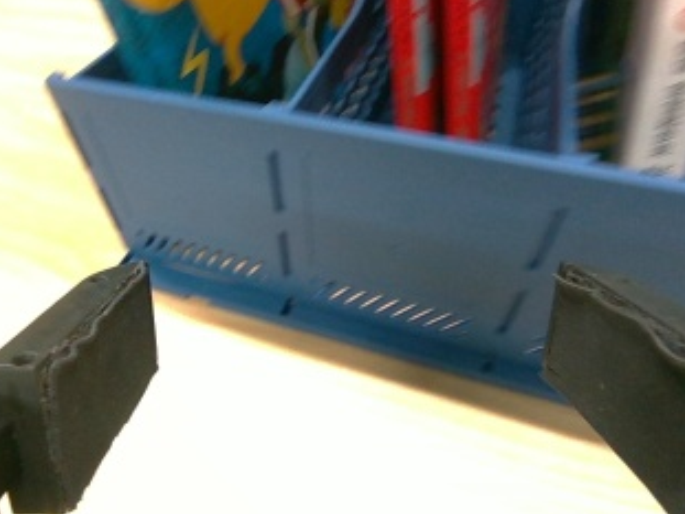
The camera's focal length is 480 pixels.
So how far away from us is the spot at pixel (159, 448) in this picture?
Approximately 6.7 inches.
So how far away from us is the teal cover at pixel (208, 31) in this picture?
Approximately 7.2 inches.
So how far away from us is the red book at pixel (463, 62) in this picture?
Approximately 7.1 inches.
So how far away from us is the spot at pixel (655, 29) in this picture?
Approximately 4.8 inches.
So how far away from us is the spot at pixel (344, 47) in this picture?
Approximately 7.3 inches.
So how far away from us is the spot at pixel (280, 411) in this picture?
Approximately 7.1 inches.
